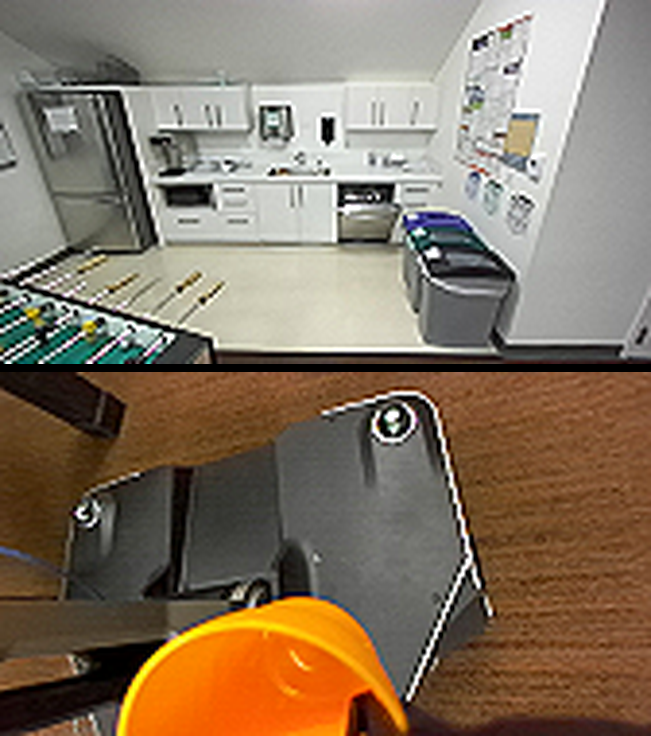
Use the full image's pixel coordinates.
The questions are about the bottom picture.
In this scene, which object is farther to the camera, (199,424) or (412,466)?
(199,424)

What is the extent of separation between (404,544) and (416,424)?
16.2 cm

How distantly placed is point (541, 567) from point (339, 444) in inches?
14.63

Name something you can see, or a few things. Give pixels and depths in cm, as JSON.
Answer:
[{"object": "orange cup-like bowl", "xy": [257, 672], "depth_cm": 16.4}]

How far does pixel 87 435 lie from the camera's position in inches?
36.81

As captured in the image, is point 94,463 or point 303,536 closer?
point 303,536

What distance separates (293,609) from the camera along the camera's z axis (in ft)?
0.457

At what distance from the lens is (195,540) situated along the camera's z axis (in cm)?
57.4

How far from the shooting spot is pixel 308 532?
46.6 cm

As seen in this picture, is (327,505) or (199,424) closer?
(327,505)

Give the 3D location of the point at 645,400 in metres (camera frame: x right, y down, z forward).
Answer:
(0.535, -0.256, 0.583)

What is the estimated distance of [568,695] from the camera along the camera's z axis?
0.529 m

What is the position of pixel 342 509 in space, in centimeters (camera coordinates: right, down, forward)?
(2.4, -5.8, 46.0)

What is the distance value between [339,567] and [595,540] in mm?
439

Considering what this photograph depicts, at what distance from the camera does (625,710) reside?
529 millimetres

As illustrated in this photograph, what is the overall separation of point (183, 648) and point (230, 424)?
0.804 metres

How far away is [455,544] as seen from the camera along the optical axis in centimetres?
40.7

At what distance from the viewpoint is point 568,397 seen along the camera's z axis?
23.94 inches
